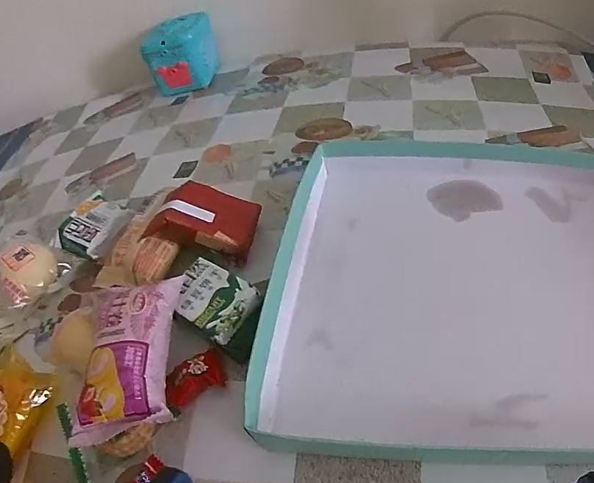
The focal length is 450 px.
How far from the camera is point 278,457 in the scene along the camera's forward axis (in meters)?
0.223

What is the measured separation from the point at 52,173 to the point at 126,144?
11.1 cm

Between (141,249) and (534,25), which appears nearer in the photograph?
(141,249)

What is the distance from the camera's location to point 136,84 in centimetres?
63.6

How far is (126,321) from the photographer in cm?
24.0

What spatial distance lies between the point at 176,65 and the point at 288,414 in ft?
1.497

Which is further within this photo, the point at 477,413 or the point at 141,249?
the point at 141,249

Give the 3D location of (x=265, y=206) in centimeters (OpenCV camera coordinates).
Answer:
(-2.5, -2.9, 36.5)

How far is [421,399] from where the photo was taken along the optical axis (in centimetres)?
22.6

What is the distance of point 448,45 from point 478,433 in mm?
473

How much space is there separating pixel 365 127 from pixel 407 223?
0.455ft

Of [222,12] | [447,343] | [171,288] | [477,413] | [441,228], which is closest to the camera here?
[477,413]

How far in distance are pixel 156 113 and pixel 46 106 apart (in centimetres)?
29.2

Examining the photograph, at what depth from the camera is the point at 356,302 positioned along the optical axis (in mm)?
279

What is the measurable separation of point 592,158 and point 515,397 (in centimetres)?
21.0

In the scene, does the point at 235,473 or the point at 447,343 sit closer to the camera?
the point at 235,473

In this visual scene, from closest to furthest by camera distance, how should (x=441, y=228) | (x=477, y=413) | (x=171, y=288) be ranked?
(x=477, y=413) < (x=171, y=288) < (x=441, y=228)

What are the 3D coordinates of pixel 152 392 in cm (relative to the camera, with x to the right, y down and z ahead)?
(-7.6, 7.3, 21.5)

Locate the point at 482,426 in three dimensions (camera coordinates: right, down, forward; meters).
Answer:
(0.096, 0.095, 0.207)

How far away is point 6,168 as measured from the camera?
23.09 inches

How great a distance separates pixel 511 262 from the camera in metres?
0.275

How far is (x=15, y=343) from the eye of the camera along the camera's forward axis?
0.334 metres

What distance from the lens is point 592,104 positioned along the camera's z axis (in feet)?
1.306
